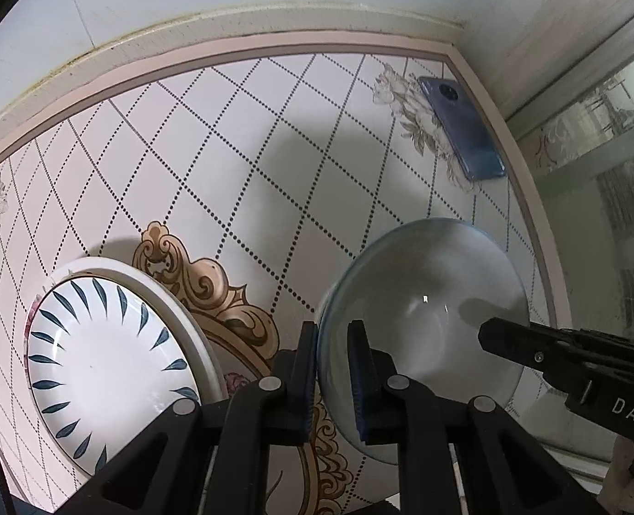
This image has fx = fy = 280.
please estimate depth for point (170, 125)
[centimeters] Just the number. 23.3
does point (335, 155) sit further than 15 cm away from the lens yes
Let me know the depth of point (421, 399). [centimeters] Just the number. 6.5
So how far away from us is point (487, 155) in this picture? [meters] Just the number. 0.283
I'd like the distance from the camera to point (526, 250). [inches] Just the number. 10.7
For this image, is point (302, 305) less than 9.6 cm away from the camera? no
